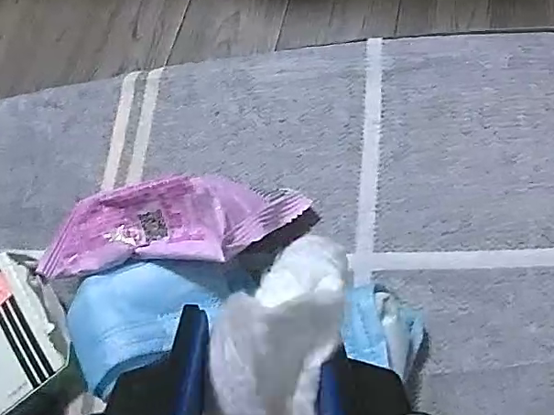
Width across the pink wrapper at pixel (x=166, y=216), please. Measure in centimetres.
3.5 cm

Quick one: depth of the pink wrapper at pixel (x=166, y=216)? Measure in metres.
0.239 m

